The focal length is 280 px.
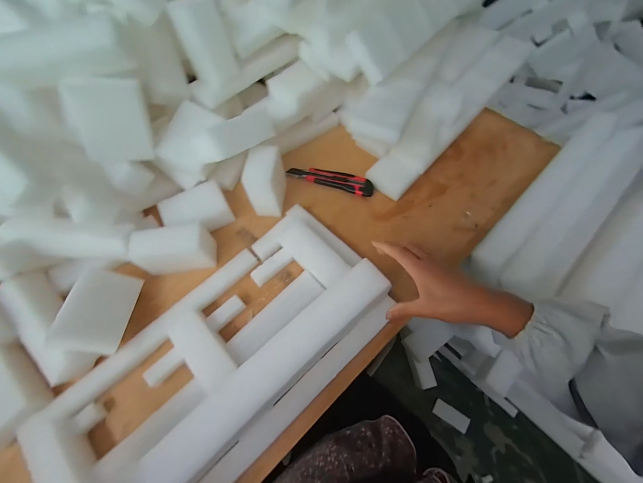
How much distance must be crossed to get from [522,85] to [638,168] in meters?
1.030

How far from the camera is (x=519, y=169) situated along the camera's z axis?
1.927 feet

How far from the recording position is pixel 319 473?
12.78 inches

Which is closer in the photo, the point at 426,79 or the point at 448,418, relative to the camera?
the point at 426,79

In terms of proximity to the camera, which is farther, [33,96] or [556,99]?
[556,99]

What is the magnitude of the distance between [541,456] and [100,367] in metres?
1.191

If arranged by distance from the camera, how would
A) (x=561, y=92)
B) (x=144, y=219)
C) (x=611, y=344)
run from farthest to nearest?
1. (x=561, y=92)
2. (x=144, y=219)
3. (x=611, y=344)

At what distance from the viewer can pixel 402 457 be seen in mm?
341

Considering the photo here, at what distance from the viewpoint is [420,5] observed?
473 millimetres

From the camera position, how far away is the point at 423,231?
0.529 meters

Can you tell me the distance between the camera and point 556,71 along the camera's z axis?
3.859 ft

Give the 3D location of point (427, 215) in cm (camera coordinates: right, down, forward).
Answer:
(20.4, -5.0, 54.5)

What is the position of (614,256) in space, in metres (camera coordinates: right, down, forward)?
(0.568, 0.028, 0.548)

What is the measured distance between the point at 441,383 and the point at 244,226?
0.882 metres

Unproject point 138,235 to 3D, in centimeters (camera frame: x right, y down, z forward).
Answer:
(-30.2, -1.0, 46.5)

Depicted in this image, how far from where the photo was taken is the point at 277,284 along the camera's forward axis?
49.8 cm

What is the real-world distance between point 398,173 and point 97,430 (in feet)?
2.115

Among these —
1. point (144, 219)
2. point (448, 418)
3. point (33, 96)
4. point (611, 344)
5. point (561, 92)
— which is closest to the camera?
point (611, 344)

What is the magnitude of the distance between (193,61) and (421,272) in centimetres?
52.9

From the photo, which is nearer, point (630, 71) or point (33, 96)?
point (33, 96)

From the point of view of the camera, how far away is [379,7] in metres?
0.435

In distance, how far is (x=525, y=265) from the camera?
505mm

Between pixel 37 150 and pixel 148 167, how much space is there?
5.57 inches
